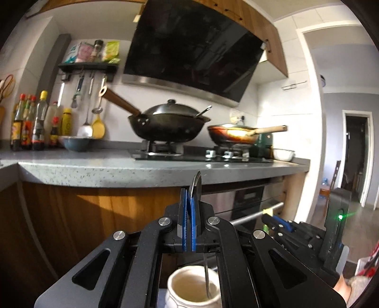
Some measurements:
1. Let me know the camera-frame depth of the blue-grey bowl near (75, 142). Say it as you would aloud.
forty-five centimetres
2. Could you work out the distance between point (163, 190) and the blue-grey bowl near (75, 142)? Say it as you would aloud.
forty-one centimetres
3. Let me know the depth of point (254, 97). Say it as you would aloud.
one hundred twenty-eight centimetres
